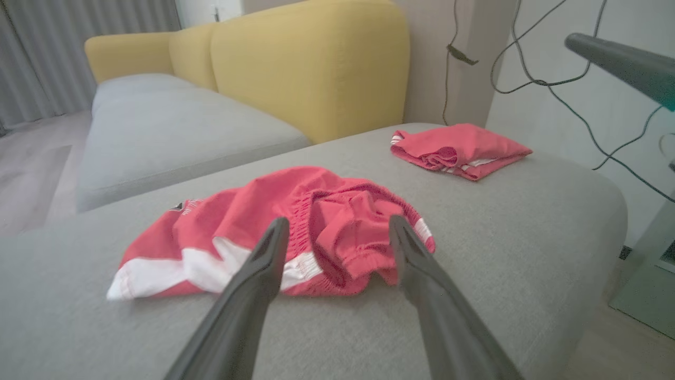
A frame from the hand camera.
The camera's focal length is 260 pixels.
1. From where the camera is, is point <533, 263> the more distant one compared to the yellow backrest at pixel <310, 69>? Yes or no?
no
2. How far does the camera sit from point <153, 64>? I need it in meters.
2.176
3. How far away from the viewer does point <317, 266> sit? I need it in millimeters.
208
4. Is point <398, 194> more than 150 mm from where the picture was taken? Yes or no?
yes
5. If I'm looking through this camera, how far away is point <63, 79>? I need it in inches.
96.7
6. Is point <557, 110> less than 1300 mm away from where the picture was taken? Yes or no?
yes
